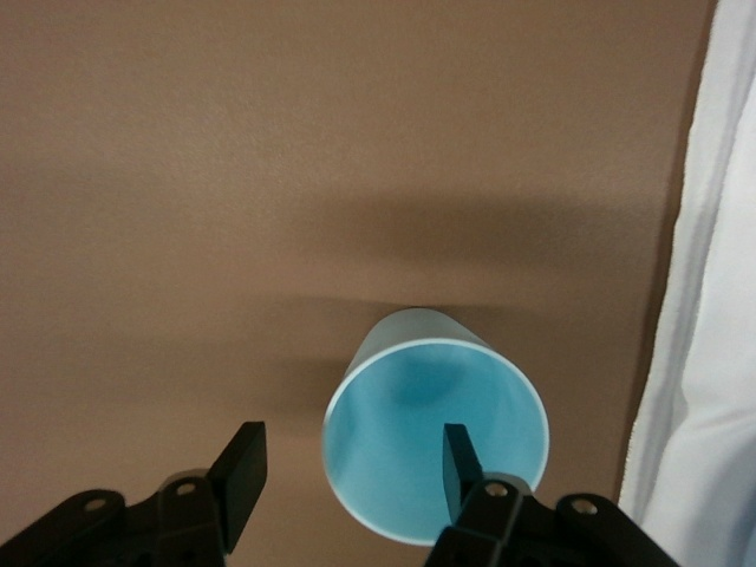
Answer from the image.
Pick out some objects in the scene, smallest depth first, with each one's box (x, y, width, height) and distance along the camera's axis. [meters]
- light blue cup: [322, 308, 227, 238]; 0.237 m
- white cloth: [620, 0, 136, 567]; 0.249 m

